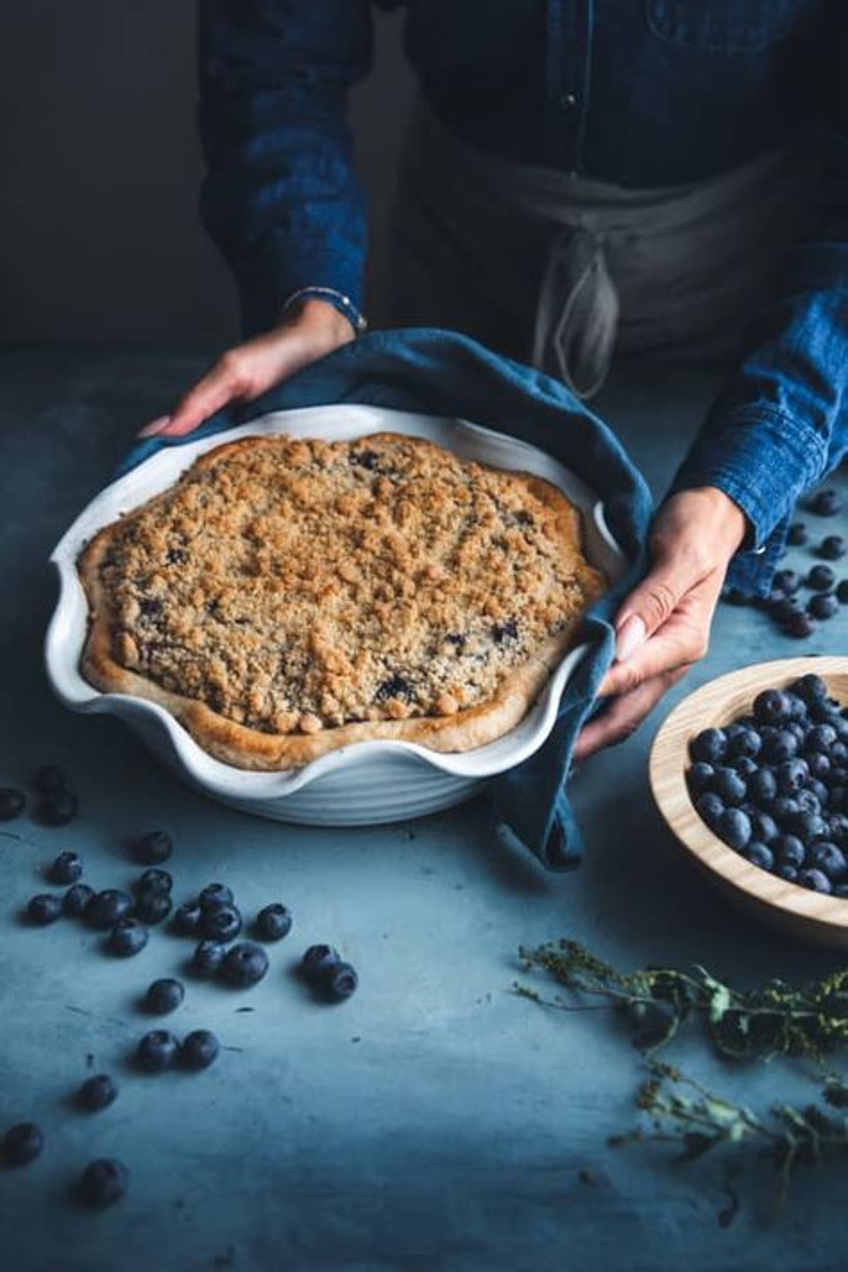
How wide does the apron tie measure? around 0.05 m
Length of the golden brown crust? around 0.26 m
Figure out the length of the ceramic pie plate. around 0.27 m
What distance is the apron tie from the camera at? around 1.30 m
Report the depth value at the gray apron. around 1.30 m
